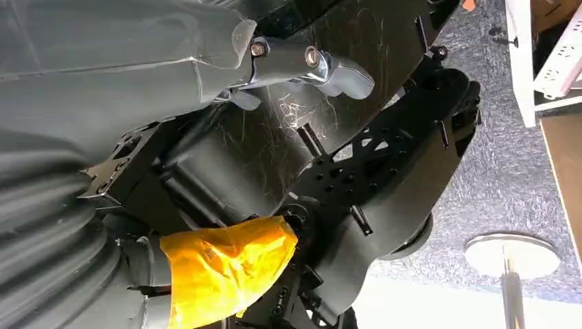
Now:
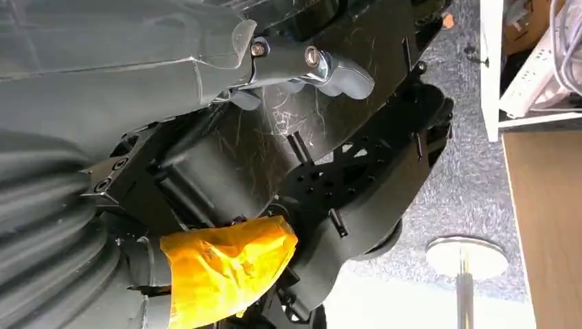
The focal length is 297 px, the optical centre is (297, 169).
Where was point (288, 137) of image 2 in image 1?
[298, 130]
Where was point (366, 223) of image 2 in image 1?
[391, 220]
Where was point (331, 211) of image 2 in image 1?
[352, 208]
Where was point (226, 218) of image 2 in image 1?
[238, 217]
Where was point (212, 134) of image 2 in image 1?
[215, 130]
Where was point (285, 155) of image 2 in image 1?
[297, 149]
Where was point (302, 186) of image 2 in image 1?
[321, 184]
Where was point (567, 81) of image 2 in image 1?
out of view
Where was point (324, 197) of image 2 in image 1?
[345, 194]
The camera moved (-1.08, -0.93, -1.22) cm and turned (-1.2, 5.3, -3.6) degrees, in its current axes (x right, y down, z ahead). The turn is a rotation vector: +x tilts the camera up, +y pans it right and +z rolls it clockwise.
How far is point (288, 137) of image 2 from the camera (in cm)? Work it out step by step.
Match in image 1: (298, 130)
Lens distortion: small
Corrected for the turn = (298, 130) rotated by (1.2, -5.3, 3.6) degrees = (273, 123)
Parallax in x = 273 - 288 = -15 px
Pixels from centre = 273 - 297 = -24 px
Depth = (focal length * move right - pixels from centre * move ahead) / parallax = (297 * (-1.08) - (-24) * (-1.22)) / (-15) = (-320.76 - 29.28) / (-15) = -350.04 / (-15) = 23.3 cm
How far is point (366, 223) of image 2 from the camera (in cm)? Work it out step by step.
Match in image 1: (391, 220)
Lens distortion: small
Corrected for the turn = (391, 220) rotated by (1.2, -5.3, 3.6) degrees = (358, 217)
Parallax in x = 358 - 366 = -8 px, too small to triangulate
Estimated depth ~ 33.2 cm
